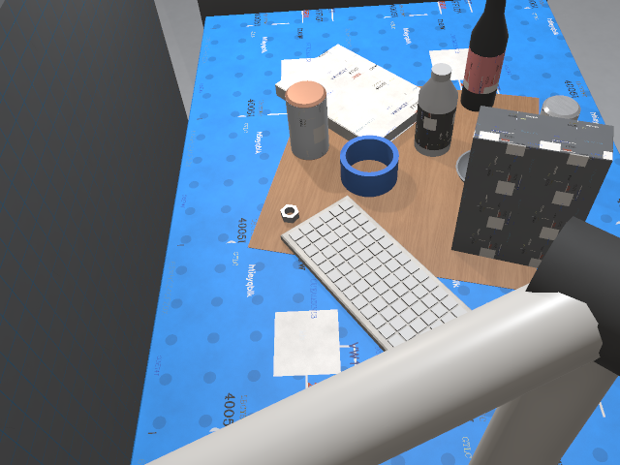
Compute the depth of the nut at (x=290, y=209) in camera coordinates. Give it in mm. around 962 mm
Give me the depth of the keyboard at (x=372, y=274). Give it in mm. around 863 mm
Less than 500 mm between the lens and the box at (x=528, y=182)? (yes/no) no
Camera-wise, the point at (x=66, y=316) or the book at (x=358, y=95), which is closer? the point at (x=66, y=316)
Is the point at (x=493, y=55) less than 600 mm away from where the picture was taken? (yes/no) no
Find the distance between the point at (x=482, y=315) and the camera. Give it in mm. around 346 mm
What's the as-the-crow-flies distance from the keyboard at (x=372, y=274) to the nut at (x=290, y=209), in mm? around 183 mm
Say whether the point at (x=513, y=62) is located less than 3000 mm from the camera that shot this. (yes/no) yes
